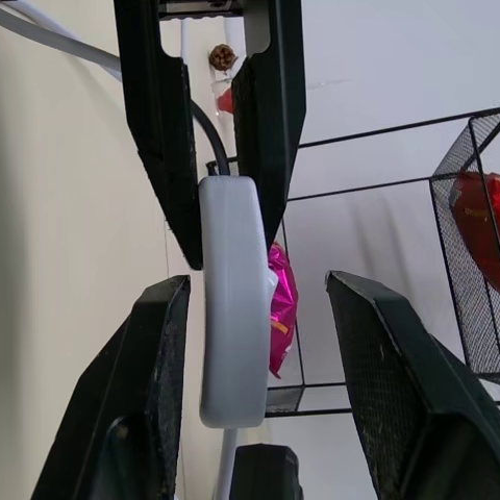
the switch depth estimate ... 0.08 meters.
physical length of the switch ... 0.05 meters.
